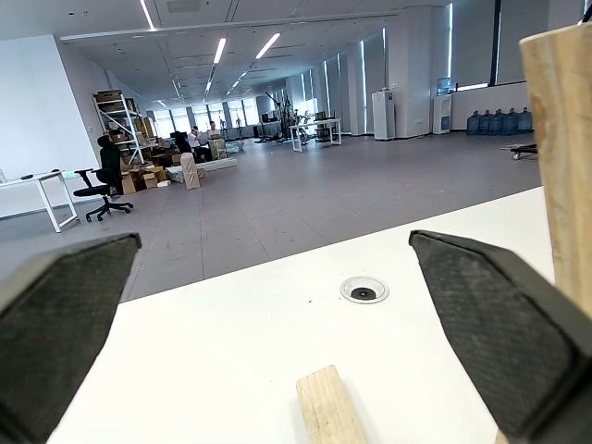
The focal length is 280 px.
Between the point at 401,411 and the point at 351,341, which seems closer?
the point at 401,411

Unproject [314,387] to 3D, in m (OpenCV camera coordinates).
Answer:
(0.016, 0.125, 0.229)

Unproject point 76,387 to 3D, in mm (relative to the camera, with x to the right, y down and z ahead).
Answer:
(-54, 38, 69)

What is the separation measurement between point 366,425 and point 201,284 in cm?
32.0

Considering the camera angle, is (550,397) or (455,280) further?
(455,280)

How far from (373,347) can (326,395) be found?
89 mm

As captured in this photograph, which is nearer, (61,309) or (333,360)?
(61,309)

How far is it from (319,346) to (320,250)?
0.234 metres

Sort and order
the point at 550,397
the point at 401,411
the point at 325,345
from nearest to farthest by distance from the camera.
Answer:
the point at 550,397
the point at 401,411
the point at 325,345

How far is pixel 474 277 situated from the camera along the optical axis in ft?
0.216

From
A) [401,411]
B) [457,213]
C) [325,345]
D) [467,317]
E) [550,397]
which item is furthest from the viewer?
[457,213]

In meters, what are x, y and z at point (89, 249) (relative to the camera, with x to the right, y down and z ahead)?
(-0.054, 0.004, 0.074)

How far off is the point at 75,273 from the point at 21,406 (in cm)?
2.9

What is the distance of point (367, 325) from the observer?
32.1 centimetres

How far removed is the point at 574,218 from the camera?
0.399 ft

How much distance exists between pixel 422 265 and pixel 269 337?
26.7 cm

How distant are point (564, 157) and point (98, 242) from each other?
177 mm

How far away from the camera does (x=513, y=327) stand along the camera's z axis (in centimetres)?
5.4

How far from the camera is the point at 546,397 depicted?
47 millimetres

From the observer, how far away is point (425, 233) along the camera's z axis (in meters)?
0.087

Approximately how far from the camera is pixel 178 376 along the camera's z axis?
0.285 m

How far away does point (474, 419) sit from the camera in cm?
20.4

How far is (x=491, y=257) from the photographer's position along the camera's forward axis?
0.206 ft
